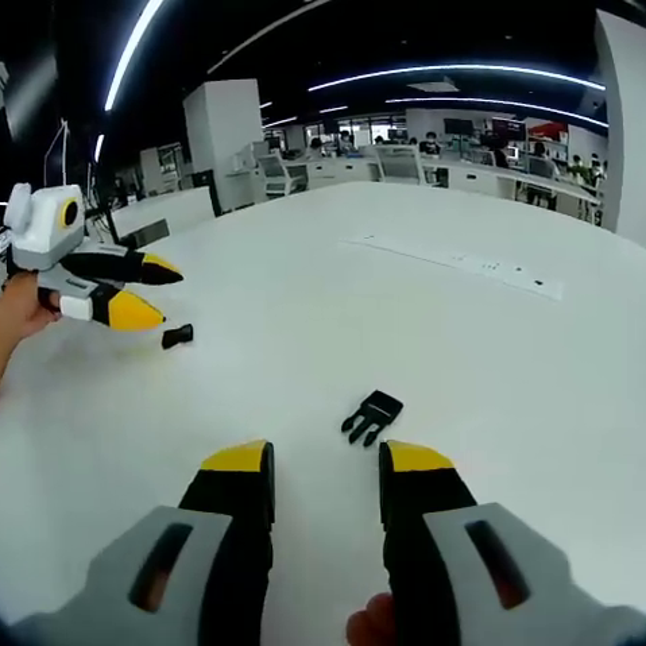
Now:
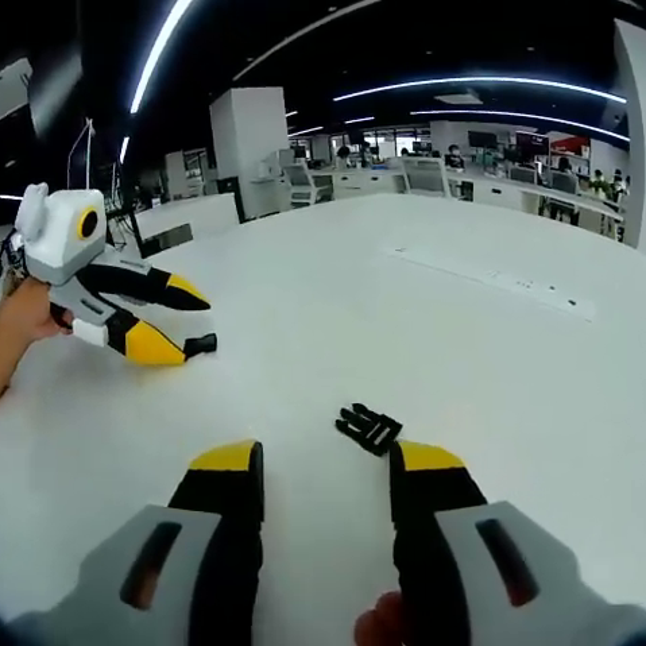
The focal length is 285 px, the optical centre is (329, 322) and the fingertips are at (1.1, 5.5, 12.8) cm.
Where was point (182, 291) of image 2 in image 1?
[157, 266]
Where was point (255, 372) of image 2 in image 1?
[233, 361]
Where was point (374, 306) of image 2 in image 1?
[345, 293]
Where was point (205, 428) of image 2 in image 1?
[191, 417]
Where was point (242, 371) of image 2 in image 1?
[221, 361]
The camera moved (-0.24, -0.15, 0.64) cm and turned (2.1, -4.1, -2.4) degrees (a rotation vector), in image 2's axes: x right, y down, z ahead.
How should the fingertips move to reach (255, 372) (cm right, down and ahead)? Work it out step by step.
Match in image 1: (233, 361)
Lens distortion: small
Without the rotation = (233, 361) rotated by (-2.1, 4.1, 2.4) degrees = (253, 367)
Disparity in y = 367 − 372 = -5 px, too small to triangulate
Depth ≈ 19.0 cm
Right of the camera ≈ -5.1 cm
Down from the camera ≈ 3.5 cm
Offset = (right, down, depth) − fingertips = (-5.1, 3.5, 19.0) − (1.1, 5.5, 12.8) = (-6.2, -2.0, 6.2) cm
Between the fingers? no
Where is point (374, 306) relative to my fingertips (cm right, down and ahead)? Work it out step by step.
Match in image 1: (345, 293)
Lens distortion: small
Without the rotation = (345, 293) rotated by (-2.1, 4.1, 2.4) degrees = (366, 304)
Disparity in x = 366 − 374 = -8 px, too small to triangulate
Depth ≈ 25.0 cm
Right of the camera = (x − centre x) × depth / focal length = (374 − 329) × 25.0 / 285 = 3.9 cm
Down from the camera = (y − centre y) × depth / focal length = (306 − 322) × 25.0 / 285 = -1.4 cm
Offset = (right, down, depth) − fingertips = (3.9, -1.4, 25.0) − (1.1, 5.5, 12.8) = (2.8, -6.9, 12.2) cm
Between the fingers? no
